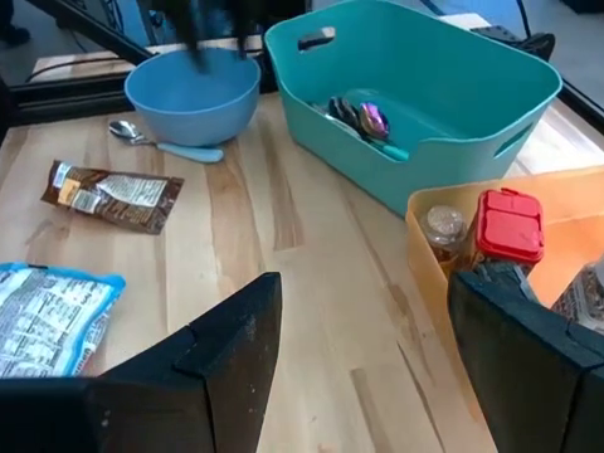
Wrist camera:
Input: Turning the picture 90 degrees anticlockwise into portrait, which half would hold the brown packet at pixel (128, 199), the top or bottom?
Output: Bottom
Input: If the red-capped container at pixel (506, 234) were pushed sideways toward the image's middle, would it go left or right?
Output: Left
